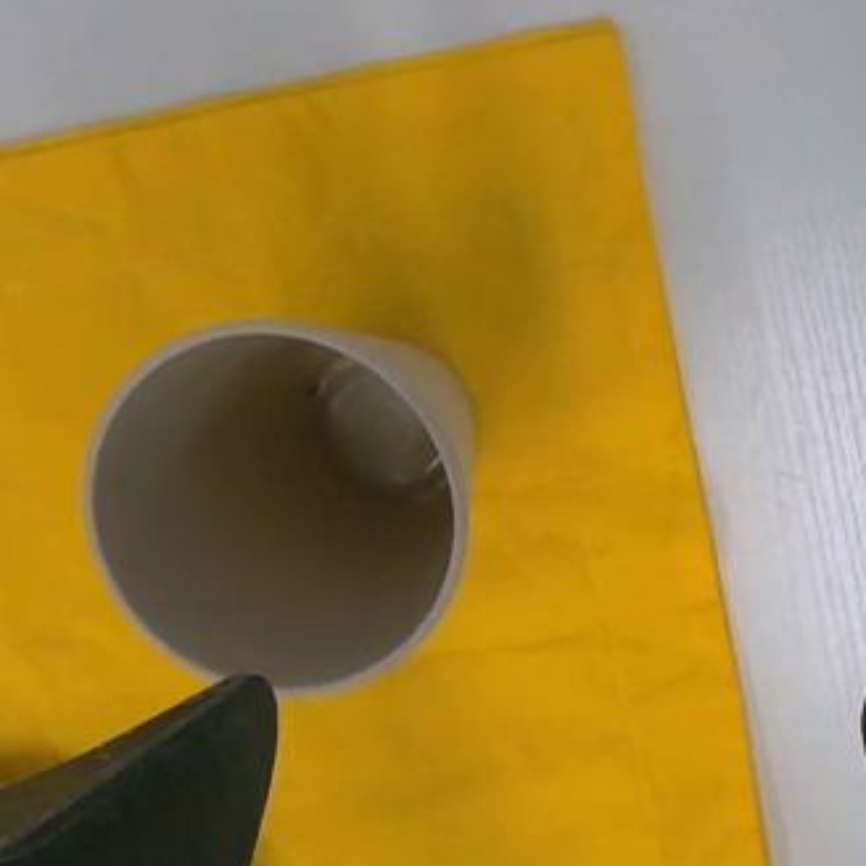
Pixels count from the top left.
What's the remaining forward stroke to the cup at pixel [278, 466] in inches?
about 5.9 inches
